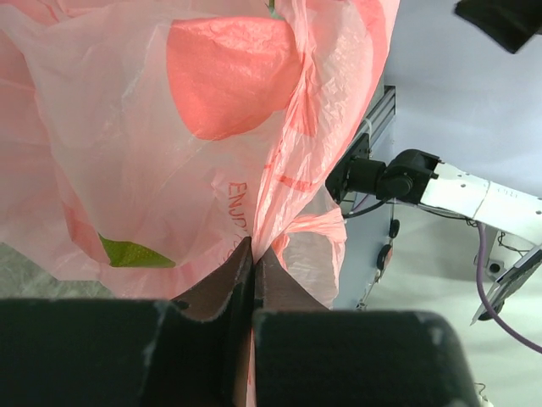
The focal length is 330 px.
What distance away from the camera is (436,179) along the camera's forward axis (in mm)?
507

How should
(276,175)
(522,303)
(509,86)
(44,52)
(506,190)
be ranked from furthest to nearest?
(522,303), (509,86), (506,190), (44,52), (276,175)

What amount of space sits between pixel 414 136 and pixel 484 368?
0.99 meters

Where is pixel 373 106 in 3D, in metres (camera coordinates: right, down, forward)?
(0.216, -0.206, 0.686)

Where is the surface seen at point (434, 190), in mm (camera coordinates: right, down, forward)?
(256, -24, 515)

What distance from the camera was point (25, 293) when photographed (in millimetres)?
212

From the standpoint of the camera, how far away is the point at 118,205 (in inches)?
6.86

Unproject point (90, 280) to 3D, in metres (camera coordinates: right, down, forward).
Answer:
(-0.125, 0.052, 0.229)

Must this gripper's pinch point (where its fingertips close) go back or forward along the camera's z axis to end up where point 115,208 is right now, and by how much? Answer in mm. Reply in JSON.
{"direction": "forward", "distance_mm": 25}

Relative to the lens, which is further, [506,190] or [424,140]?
[424,140]

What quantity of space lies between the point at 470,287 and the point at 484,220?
718mm

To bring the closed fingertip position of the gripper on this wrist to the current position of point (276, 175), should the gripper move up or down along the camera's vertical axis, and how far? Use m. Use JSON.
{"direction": "up", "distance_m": 0.029}

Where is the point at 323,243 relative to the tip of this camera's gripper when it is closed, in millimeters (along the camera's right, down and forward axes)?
(49, 13, 120)

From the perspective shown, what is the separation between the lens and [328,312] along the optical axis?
0.109 ft

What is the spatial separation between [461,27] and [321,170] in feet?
2.25

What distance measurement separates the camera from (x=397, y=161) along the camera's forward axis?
0.55 meters

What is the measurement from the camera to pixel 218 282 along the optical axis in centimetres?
9.2

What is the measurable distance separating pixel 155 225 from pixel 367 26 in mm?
138

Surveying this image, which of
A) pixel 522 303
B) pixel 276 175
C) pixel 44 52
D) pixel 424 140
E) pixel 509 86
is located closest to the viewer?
pixel 276 175

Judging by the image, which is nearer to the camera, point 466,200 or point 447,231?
point 466,200

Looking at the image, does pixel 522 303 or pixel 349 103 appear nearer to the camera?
pixel 349 103

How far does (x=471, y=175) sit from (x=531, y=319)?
2.737 feet

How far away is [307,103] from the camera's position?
0.13 meters

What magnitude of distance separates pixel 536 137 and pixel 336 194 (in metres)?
0.46

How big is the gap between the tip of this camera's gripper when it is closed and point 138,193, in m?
0.07

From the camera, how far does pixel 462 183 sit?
497mm

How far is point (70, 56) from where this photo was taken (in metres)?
0.16
